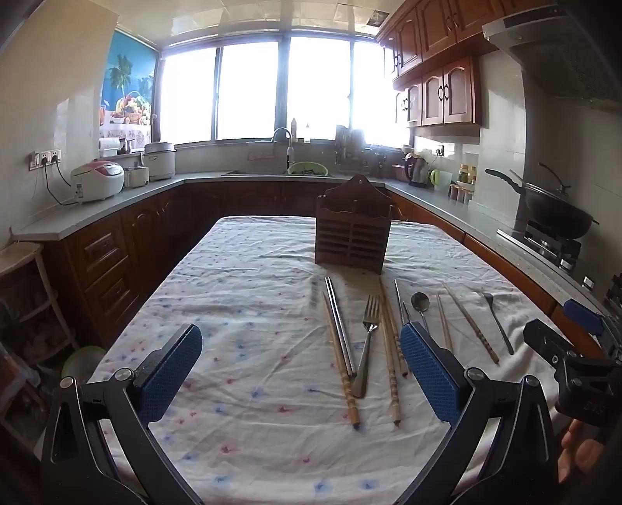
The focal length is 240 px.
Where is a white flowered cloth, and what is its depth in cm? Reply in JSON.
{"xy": [255, 427], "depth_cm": 18.0}
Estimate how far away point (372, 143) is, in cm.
208.7
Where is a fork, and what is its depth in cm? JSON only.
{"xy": [372, 309], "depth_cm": 35.9}
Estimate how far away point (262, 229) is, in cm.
68.6
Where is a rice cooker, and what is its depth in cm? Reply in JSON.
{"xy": [158, 153], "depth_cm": 146.3}
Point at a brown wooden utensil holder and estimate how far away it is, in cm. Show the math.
Location: (368, 209)
Edges: (316, 215), (390, 228)
Apparent size = sqrt((390 - 316)**2 + (228 - 215)**2) = 75 px
Actual size ~ 14.5 cm
Depth = focal length * actual size / apparent size = 240 * 14.5 / 75 = 46.4 cm
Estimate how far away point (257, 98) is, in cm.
195.2
